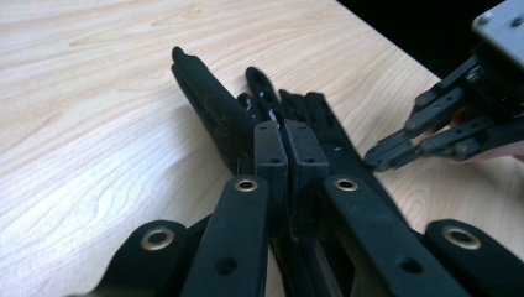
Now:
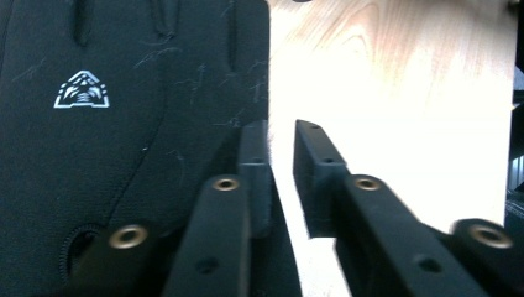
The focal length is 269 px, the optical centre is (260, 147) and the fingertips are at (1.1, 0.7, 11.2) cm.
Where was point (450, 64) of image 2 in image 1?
[487, 224]
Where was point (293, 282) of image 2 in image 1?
out of view
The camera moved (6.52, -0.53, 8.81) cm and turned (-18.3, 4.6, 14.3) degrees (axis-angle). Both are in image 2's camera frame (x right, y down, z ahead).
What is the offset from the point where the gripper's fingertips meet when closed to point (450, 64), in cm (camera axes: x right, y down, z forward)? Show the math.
Same point in image 1: (487, 224)
Lens distortion: small, but the point shifts too little to triangulate reliably
Depth by eye ≈ 18.7 cm
Right of the camera ≈ 13.4 cm
Down from the camera ≈ -5.8 cm
Offset = (right, down, depth) - fingertips = (13.4, -5.8, 18.7) - (1.1, 0.7, 11.2) = (12.3, -6.5, 7.5) cm
Between the fingers? no
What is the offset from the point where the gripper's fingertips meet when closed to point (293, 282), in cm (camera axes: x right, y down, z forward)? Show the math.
Same point in image 1: out of view, so can't triangulate
Depth by eye ≈ 8.7 cm
Right of the camera = (x - centre x) * depth / focal length = (293 - 260) * 8.7 / 269 = 1.1 cm
Down from the camera = (y - centre y) * depth / focal length = (282 - 147) * 8.7 / 269 = 4.4 cm
Offset = (right, down, depth) - fingertips = (1.1, 4.4, 8.7) - (1.1, 0.7, 11.2) = (0.0, 3.7, -2.5) cm
Between the fingers? no
